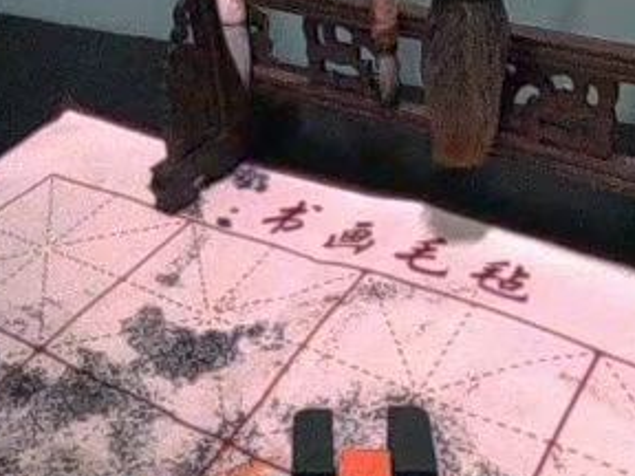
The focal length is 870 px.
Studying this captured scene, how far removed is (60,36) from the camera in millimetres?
623

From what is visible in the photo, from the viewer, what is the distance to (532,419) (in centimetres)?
30.3

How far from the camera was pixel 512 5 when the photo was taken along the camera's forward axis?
1.467 feet

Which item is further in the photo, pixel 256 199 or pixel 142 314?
pixel 256 199

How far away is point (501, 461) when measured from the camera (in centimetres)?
29.3

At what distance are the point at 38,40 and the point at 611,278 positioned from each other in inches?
17.59

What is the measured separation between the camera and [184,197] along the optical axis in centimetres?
42.9

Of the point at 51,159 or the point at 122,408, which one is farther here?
the point at 51,159

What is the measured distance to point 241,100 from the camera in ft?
1.390

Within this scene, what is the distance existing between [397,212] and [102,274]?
0.454ft

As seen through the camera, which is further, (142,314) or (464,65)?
(142,314)

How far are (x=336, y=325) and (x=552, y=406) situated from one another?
8.9cm

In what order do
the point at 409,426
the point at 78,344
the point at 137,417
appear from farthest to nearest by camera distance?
the point at 78,344 > the point at 137,417 > the point at 409,426

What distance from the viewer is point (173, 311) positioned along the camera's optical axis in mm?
373

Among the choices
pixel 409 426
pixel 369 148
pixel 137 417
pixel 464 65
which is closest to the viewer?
pixel 409 426

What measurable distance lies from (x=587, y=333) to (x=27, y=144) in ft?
1.092

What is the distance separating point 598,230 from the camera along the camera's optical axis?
0.378 metres

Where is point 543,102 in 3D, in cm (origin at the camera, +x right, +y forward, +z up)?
(8.6, 32.5, 5.2)

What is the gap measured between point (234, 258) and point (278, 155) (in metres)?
0.083

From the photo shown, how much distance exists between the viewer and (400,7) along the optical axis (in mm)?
341

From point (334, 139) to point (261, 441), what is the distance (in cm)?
19.7

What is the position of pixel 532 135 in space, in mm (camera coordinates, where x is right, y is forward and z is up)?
(84, 336, 40)

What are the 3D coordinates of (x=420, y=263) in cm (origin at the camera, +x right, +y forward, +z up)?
(4.4, 37.3, -1.0)
